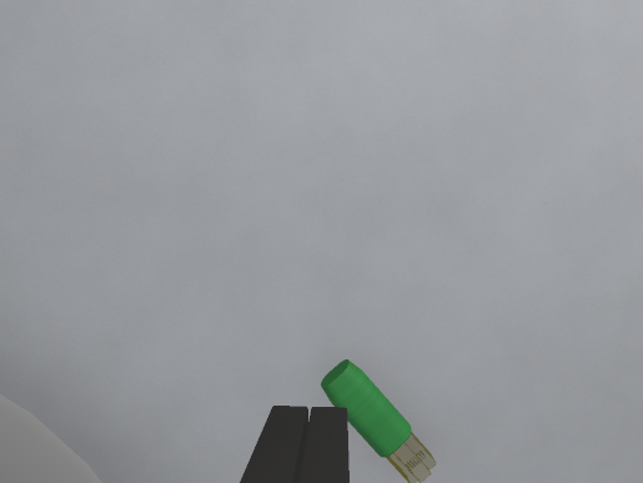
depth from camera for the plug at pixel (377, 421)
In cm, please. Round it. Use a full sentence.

The plug at pixel (377, 421) sits 16 cm from the camera.

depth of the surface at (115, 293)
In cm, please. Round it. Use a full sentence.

The camera sees the surface at (115, 293) at a depth of 16 cm.

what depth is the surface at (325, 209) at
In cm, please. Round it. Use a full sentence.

From the lens, the surface at (325, 209) is about 16 cm away.

